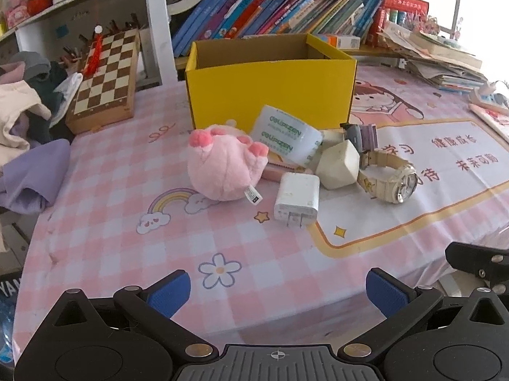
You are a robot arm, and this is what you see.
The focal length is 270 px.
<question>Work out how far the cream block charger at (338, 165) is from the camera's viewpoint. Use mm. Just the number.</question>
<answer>289</answer>
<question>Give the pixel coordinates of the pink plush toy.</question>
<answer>(224, 166)</answer>
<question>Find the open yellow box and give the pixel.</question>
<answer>(271, 90)</answer>
